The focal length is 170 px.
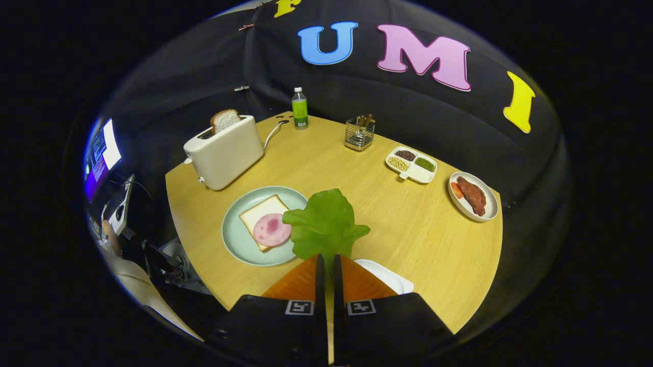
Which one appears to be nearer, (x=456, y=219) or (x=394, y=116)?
(x=456, y=219)

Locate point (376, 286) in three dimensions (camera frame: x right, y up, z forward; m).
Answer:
(0.030, -0.073, 0.089)

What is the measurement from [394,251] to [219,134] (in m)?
0.50

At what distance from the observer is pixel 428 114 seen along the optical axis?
476 mm

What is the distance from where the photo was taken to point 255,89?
34.30 inches

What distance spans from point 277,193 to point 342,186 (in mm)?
162

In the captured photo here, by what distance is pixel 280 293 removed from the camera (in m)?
0.08

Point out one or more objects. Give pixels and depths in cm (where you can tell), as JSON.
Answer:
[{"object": "leafy greens", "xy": [326, 224]}, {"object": "toaster", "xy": [224, 151], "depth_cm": 37.0}, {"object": "bottle", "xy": [299, 107], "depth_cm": 59.8}, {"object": "plate", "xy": [234, 244], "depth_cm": 28.4}, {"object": "bread", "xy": [261, 213], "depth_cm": 32.6}]

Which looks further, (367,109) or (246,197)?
(367,109)

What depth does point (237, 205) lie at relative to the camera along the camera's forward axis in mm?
342

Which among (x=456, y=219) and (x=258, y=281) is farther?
(x=456, y=219)

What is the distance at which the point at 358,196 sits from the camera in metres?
0.40

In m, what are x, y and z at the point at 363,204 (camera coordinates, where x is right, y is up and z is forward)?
(0.074, -0.038, 0.377)

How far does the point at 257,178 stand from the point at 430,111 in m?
0.64

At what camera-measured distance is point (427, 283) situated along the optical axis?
0.744 feet

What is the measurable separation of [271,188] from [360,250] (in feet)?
0.82

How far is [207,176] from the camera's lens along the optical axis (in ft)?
1.19

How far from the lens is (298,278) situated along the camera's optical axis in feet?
0.33
